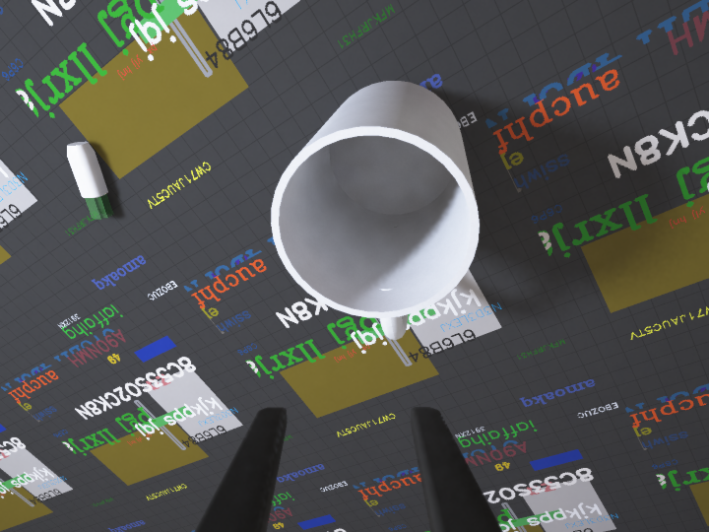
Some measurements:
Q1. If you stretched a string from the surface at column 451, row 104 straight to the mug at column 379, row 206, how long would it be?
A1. 6.9 centimeters

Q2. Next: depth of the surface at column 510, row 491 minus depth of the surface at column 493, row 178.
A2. 12.3 centimeters

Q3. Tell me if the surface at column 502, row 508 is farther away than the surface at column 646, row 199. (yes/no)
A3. yes

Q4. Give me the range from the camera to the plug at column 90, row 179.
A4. 29.4 centimeters

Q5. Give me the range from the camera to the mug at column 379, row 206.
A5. 28.4 centimeters

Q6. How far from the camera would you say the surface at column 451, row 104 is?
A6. 25.5 centimeters

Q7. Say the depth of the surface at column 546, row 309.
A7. 30.7 centimeters

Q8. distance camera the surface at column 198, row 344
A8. 36.4 centimeters

